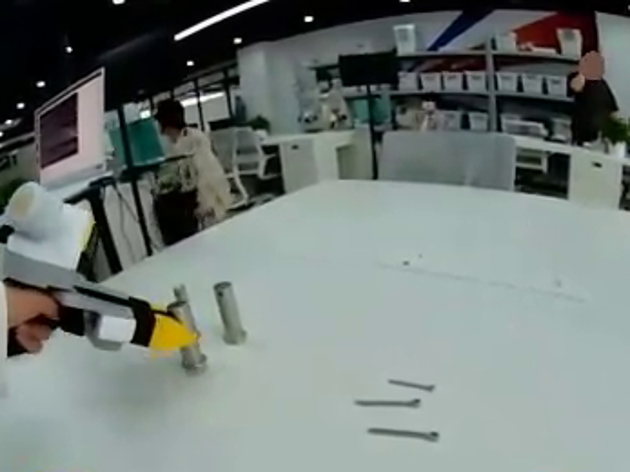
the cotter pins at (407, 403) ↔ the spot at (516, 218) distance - 59.0 cm
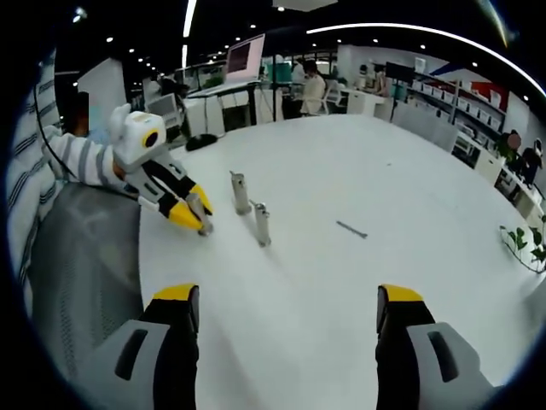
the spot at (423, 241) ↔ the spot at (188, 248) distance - 36.6 cm
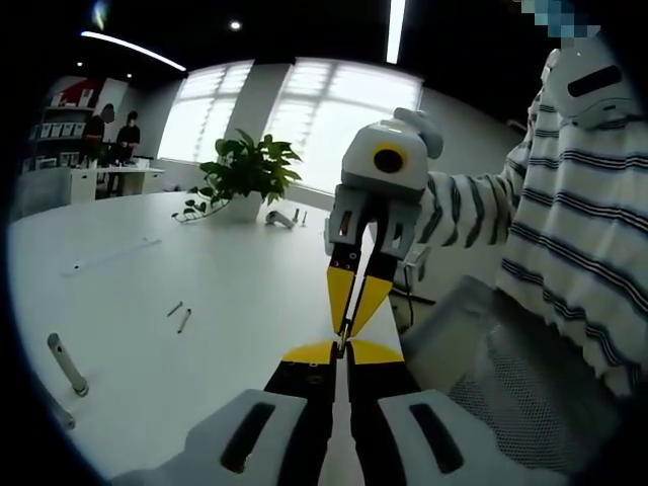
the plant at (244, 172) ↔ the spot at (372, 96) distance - 223.0 cm
